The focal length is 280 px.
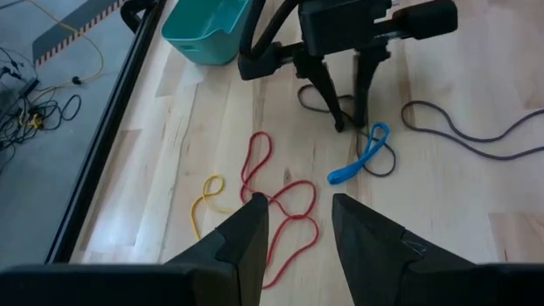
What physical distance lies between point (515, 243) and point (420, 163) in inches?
3.53

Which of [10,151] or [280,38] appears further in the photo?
[10,151]

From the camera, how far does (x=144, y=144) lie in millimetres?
395

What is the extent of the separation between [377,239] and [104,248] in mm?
366

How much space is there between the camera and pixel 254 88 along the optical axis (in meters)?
0.368

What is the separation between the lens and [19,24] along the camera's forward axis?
3.278m

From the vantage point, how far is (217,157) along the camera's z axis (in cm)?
34.0

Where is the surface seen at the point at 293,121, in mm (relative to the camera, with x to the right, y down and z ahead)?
(25, -36, 325)

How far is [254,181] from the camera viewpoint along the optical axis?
308 mm

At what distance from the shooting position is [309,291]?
24.2 centimetres

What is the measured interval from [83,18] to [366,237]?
358.8cm

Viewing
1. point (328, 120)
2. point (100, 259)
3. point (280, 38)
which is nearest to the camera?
point (328, 120)

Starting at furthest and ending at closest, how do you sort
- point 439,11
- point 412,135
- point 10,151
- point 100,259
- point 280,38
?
point 10,151, point 280,38, point 100,259, point 412,135, point 439,11

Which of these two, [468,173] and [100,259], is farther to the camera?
[100,259]

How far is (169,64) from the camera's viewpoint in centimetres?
45.8

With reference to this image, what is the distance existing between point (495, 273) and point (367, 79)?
0.812 ft

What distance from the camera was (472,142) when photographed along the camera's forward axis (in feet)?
0.816

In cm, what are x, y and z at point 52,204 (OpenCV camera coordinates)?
(-136.5, 31.9, 176.0)

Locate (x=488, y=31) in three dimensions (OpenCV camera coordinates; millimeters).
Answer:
(225, -126, 290)

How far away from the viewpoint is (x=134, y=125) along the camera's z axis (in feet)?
1.381

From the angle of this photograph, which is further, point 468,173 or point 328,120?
point 328,120

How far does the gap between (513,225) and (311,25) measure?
0.218m

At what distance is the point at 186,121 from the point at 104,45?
257.2cm
